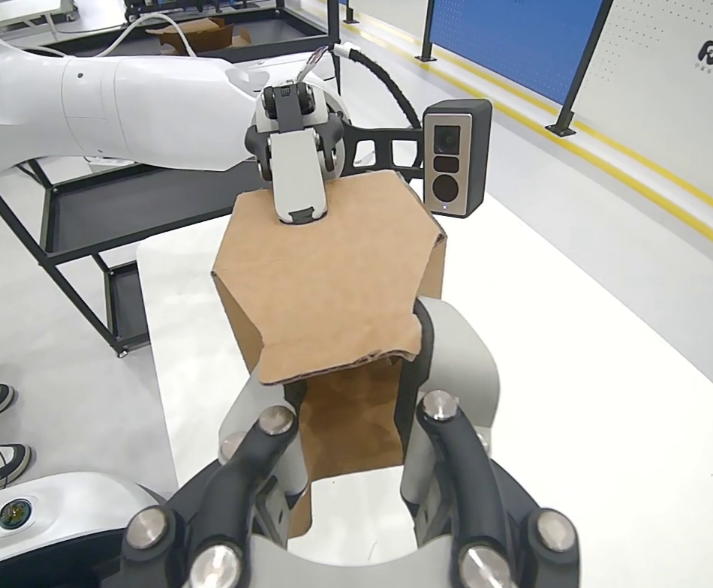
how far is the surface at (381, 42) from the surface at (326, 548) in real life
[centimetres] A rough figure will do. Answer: 391 centimetres
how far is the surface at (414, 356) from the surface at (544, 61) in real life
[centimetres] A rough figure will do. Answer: 277 centimetres
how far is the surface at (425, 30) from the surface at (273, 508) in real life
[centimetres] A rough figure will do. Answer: 359 centimetres
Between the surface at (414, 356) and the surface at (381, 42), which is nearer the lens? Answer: the surface at (414, 356)
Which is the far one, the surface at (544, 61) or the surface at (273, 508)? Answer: the surface at (544, 61)
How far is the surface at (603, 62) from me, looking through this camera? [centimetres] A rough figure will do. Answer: 189 centimetres
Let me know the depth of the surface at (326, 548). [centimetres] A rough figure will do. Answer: 30 centimetres
